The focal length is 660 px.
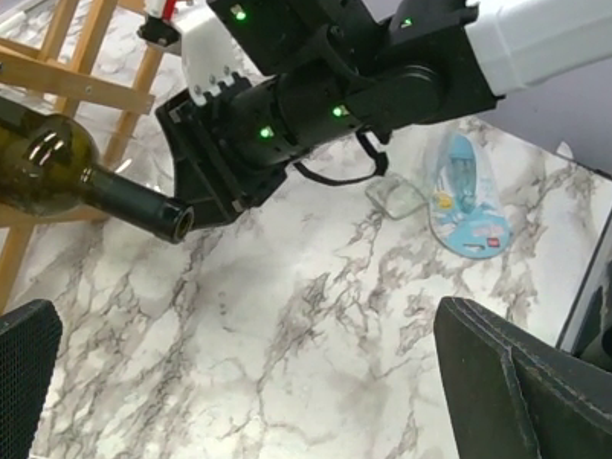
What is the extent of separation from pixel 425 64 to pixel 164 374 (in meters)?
0.325

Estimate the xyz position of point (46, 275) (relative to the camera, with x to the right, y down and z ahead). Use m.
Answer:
(-0.231, 0.041, 0.578)

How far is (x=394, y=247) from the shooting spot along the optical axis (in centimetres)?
64.7

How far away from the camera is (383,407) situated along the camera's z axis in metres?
0.542

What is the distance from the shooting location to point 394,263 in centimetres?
63.5

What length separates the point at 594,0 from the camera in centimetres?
31.7

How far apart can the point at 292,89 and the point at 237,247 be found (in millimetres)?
248

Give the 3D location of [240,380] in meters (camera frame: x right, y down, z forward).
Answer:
(-0.054, 0.124, 0.540)

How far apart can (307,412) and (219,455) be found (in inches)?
3.08

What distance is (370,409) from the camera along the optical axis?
0.540m

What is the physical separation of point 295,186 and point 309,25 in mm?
320

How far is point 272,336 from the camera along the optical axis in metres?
0.569

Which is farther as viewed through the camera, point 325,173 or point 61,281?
point 325,173

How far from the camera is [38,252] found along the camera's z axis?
592 mm

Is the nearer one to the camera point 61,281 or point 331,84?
point 331,84

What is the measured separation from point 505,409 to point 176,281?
1.655 ft

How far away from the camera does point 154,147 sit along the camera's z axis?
69.0cm

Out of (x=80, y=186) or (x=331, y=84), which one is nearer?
(x=331, y=84)

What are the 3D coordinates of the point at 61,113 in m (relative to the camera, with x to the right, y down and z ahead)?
(-0.187, -0.089, 0.497)

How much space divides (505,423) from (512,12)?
0.271m

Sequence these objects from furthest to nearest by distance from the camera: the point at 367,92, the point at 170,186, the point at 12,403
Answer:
the point at 170,186 → the point at 367,92 → the point at 12,403

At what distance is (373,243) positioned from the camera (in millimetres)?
648

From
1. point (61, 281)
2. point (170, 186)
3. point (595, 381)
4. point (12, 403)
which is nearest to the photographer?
point (595, 381)
